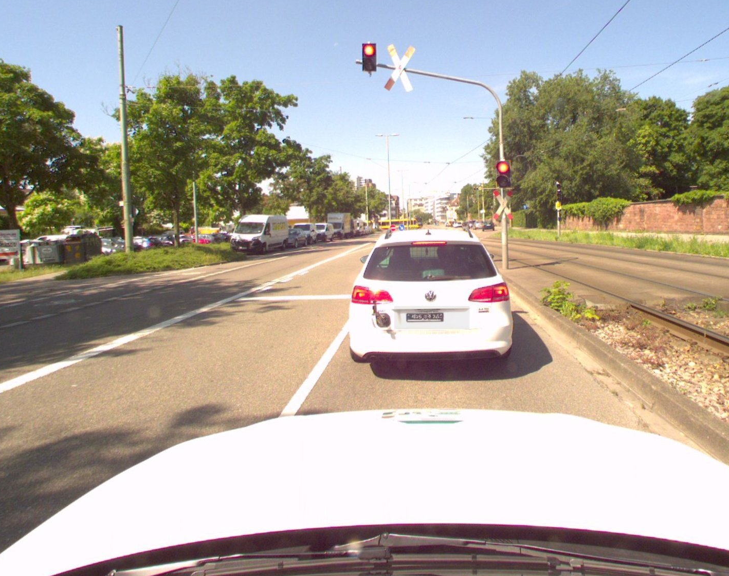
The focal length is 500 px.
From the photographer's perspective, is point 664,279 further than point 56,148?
No

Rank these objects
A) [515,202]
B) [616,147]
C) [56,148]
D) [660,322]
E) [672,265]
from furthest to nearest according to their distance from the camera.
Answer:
[515,202]
[616,147]
[56,148]
[672,265]
[660,322]

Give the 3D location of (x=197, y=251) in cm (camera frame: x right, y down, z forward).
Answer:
(-845, -201, 2674)

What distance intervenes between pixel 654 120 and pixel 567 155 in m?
33.9

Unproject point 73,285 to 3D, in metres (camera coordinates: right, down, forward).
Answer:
(-9.36, -0.21, 17.46)

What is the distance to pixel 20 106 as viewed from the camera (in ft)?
74.6

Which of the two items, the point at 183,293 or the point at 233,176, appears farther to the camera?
the point at 233,176

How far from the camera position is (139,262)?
2213cm

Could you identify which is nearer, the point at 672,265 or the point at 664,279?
the point at 664,279

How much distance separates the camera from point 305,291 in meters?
11.7

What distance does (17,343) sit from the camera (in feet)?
25.2

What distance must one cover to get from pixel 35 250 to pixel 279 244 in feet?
44.1

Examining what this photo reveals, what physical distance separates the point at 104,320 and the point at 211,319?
6.50 ft

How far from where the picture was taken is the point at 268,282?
14014 millimetres

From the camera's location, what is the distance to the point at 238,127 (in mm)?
32397

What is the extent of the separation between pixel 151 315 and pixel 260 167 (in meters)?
26.2

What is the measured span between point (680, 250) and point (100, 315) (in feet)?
53.8

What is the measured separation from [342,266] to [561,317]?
12089 millimetres

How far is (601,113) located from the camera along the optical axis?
49.8 meters

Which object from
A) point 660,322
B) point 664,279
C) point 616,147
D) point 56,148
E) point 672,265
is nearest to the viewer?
point 660,322

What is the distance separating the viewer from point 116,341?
23.8 feet

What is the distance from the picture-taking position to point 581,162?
4755 centimetres

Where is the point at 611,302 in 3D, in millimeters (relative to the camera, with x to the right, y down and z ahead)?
(3911, 228, 7592)
